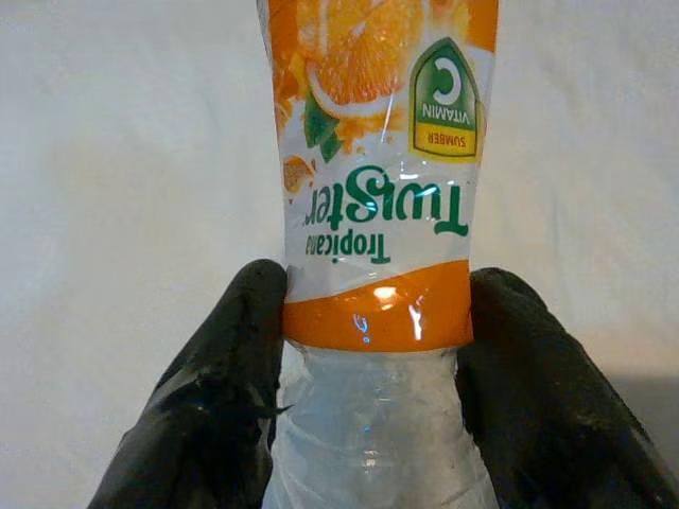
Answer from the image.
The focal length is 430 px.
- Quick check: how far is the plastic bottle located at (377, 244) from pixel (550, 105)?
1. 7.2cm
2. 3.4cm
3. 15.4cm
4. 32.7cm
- 4
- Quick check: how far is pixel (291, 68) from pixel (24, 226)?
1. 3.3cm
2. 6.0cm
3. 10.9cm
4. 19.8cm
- 4
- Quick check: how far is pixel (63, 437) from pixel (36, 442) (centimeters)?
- 0.9cm
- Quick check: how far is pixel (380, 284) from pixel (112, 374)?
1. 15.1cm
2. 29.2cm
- 1
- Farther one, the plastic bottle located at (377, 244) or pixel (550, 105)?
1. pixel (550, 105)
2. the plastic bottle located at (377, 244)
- 1
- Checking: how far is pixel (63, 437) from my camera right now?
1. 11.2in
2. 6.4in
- 2
